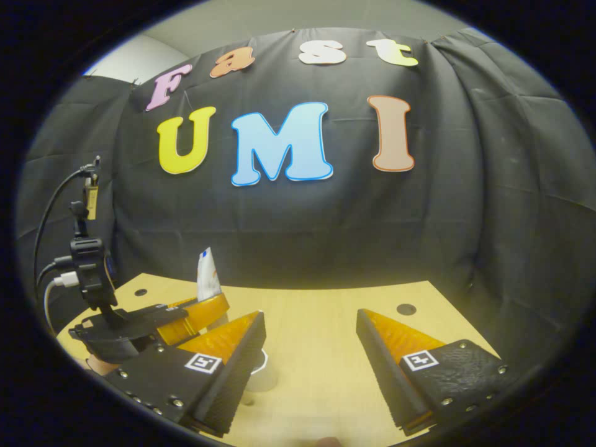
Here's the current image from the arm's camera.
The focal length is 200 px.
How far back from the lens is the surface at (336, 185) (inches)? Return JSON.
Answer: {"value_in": 23.9}
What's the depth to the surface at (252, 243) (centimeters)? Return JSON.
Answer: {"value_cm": 71.8}
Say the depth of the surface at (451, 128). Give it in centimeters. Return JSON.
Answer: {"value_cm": 47.0}
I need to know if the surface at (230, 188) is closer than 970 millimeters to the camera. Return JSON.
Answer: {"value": true}
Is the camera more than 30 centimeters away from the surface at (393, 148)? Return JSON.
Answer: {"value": true}
